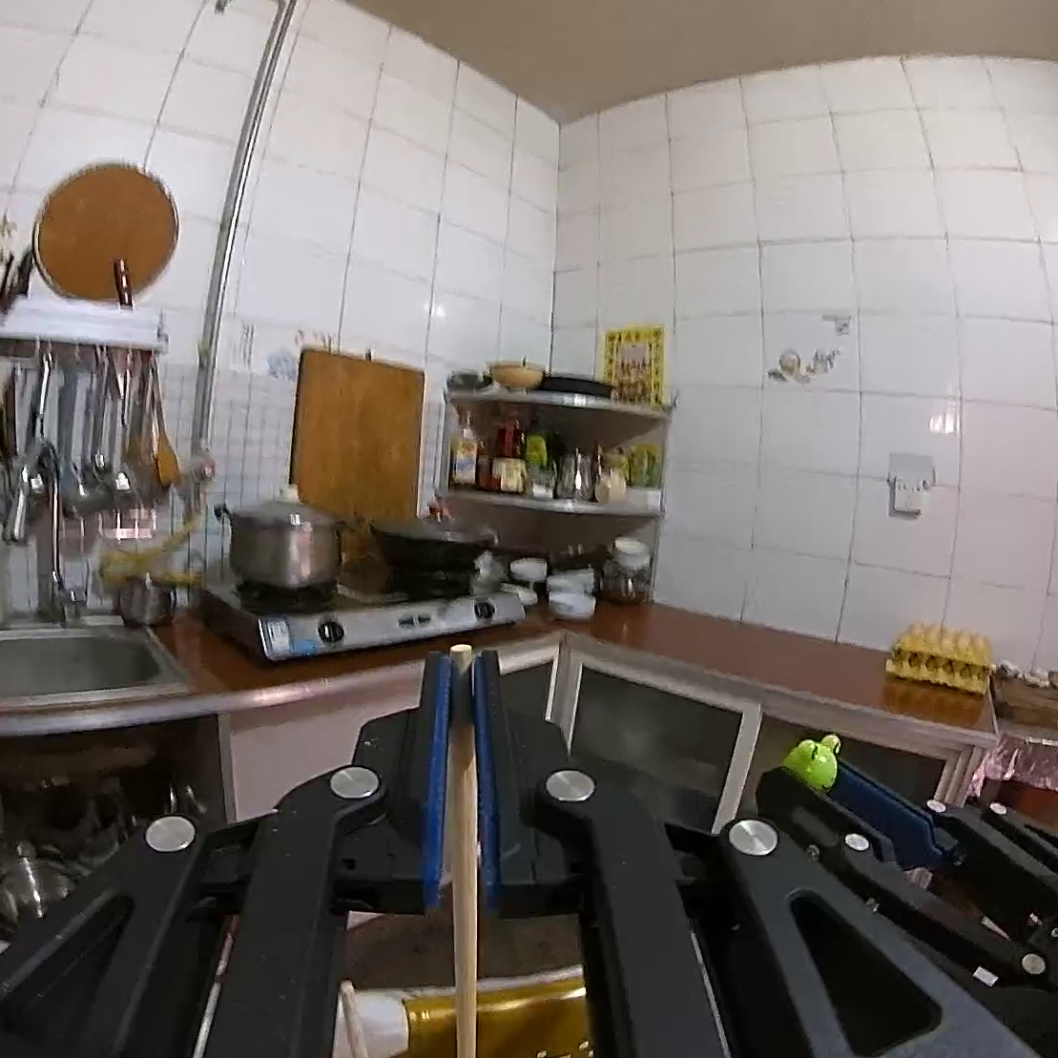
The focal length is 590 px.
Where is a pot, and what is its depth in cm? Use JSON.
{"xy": [281, 540], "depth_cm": 113.5}
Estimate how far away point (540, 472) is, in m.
1.859
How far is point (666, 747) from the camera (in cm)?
129.9
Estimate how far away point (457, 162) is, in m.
1.801
